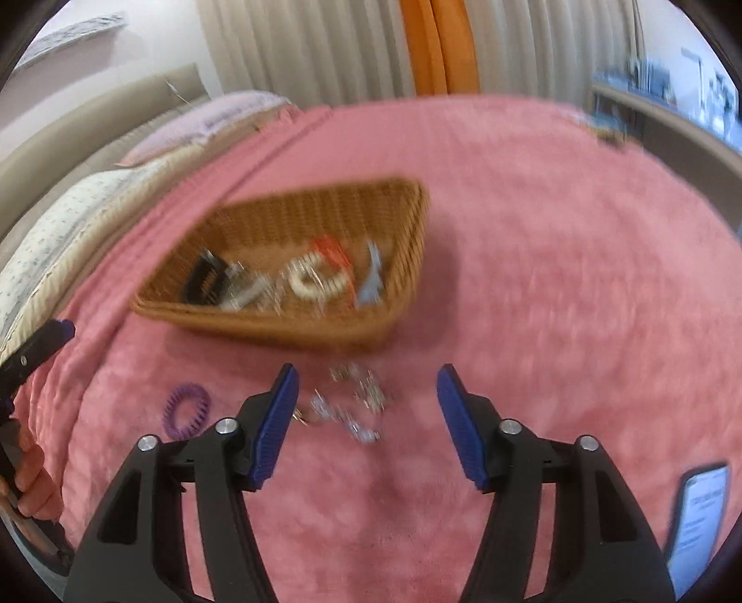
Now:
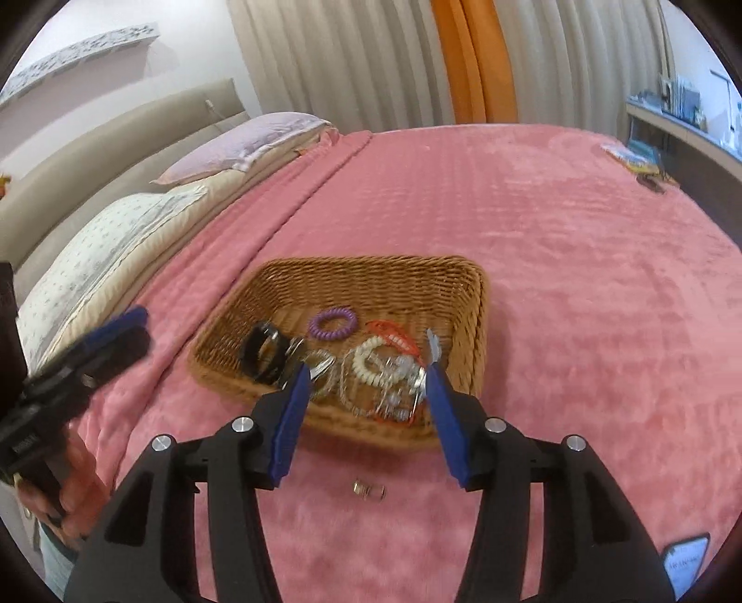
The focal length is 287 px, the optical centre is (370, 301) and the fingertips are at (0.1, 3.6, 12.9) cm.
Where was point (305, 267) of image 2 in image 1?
[251, 208]
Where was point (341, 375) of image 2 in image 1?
[277, 293]
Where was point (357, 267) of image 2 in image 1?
[300, 200]
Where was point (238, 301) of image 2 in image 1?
[185, 245]
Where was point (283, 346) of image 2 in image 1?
[223, 267]
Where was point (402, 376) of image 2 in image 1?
[341, 289]
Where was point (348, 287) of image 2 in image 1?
[291, 220]
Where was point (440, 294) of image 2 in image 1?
[383, 214]
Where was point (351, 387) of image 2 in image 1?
[287, 302]
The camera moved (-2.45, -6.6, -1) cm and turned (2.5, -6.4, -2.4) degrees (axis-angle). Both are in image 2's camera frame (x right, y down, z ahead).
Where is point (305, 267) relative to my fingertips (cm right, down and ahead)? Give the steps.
Same point in image 1: (251, 208)
Lens distortion: too large to triangulate
Estimated depth ≈ 34.4 cm
Right of the camera ≈ -7.9 cm
Down from the camera ≈ -4.2 cm
From the fingertips = (right, down, depth) − fingertips = (-7.9, -4.2, 34.4) − (0.1, 3.6, 12.9) = (-8.0, -7.8, 21.5) cm
If I closed now, would that point be between the fingertips? no
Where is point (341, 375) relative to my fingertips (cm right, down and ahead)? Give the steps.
Same point in image 1: (277, 293)
Lens distortion: small
With the camera's turn undone = (277, 293) rotated by (-2.5, 6.4, 2.4) degrees = (312, 302)
Disparity in y = 302 − 375 = -73 px
Pixels from centre = 302 − 301 = 1 px
Depth = (focal length × move down − pixels from centre × move ahead) / disparity = (287 × (-6.6) − 1 × (-1)) / (-73) = (-1894.2 − (-1)) / (-73) = -1893.2 / (-73) = 25.9 cm
Right of the camera ≈ -2.7 cm
Down from the camera ≈ 6.9 cm
From the fingertips = (right, down, depth) − fingertips = (-2.7, 6.9, 25.9) − (0.1, 3.6, 12.9) = (-2.8, 3.3, 13.0) cm
If I closed now, would that point be between the fingertips? no
